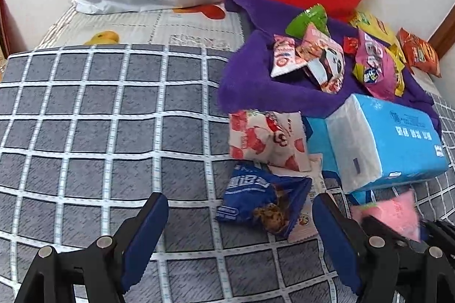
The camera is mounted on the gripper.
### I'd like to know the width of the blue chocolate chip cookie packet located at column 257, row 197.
4.1 cm

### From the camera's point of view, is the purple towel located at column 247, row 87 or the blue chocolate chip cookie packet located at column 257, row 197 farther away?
The purple towel

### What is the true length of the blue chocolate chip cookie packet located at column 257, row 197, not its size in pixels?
5.9 cm

